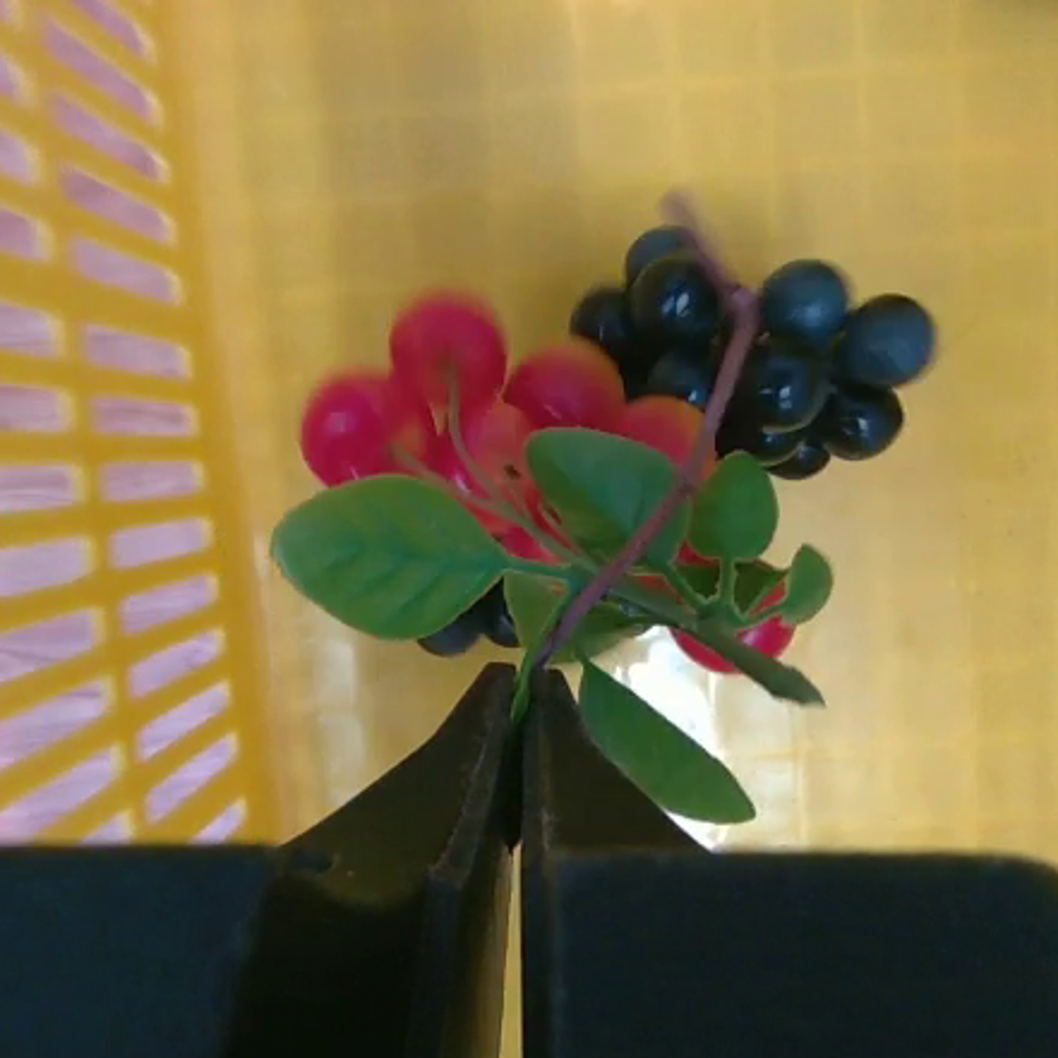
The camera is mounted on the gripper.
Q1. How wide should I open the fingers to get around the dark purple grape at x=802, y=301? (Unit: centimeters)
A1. Approximately 1.9 centimeters

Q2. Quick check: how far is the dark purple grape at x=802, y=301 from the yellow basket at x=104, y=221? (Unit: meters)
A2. Approximately 0.153 meters

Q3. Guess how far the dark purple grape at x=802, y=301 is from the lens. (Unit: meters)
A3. Approximately 0.204 meters

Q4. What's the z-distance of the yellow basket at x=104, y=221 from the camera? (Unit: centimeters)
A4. Approximately 20.0 centimeters

